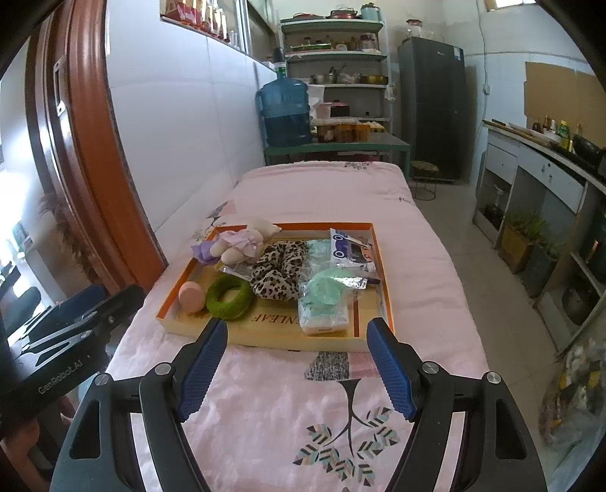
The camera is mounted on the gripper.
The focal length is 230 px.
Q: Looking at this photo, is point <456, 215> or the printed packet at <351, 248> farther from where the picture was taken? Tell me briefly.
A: The more distant is point <456, 215>.
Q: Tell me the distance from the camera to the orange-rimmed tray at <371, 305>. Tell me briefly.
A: 28.8 cm from the camera.
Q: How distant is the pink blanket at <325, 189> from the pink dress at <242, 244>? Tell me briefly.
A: Somewhere around 37.5 cm.
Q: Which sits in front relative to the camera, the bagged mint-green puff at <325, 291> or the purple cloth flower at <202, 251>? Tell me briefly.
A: Should be the bagged mint-green puff.
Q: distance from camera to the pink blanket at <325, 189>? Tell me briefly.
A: Maybe 60.5 cm.
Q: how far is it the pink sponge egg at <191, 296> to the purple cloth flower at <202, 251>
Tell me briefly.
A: That's roughly 7.2 cm.
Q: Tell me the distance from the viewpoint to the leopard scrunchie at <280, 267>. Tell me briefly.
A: Depth: 30.3 cm.
